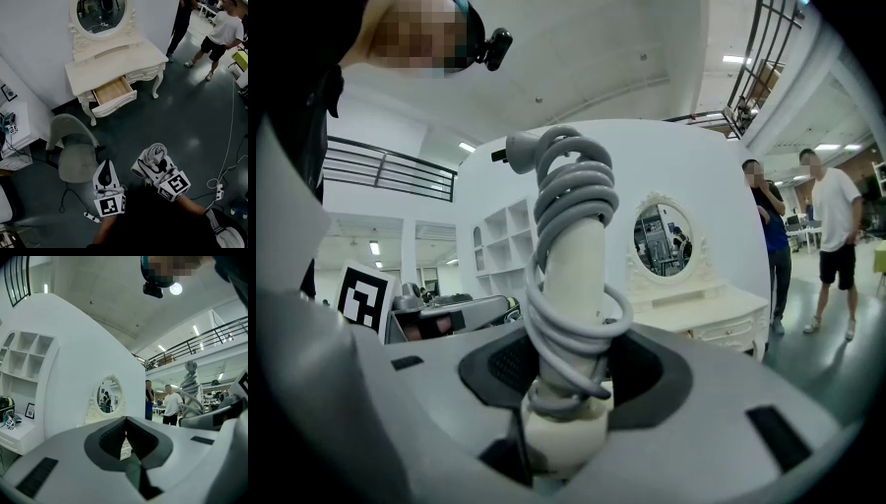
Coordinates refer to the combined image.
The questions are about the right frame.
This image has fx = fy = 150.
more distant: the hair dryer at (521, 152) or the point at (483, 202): The point at (483, 202).
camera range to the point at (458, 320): 11.9 centimeters.
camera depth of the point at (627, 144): 115.0 centimeters.
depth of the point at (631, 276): 105.4 centimeters.
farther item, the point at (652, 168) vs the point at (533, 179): The point at (533, 179).
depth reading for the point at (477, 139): 353.5 centimeters.
